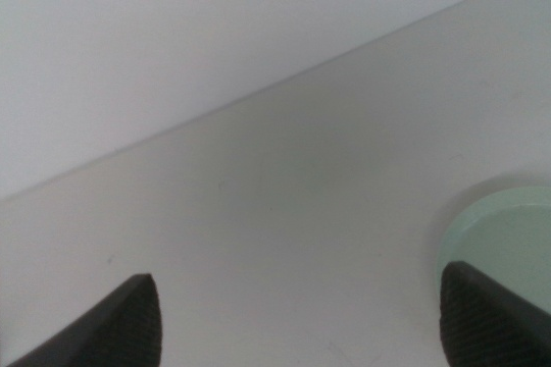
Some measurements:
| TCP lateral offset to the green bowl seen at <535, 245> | right by 0.227 meters |
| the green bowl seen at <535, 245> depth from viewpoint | 0.436 meters |
